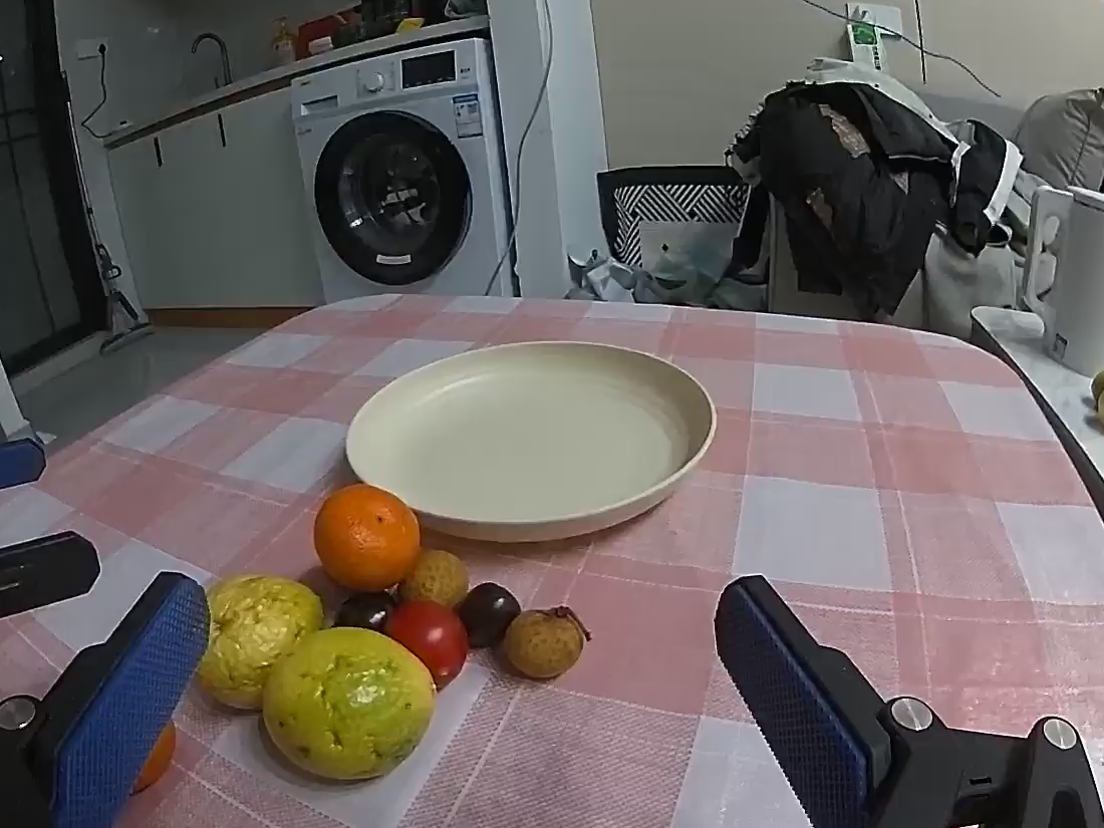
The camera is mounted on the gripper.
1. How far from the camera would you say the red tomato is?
around 20.2 centimetres
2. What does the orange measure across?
around 4.4 centimetres
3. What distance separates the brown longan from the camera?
around 20.0 centimetres
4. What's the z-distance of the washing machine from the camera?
around 169.9 centimetres
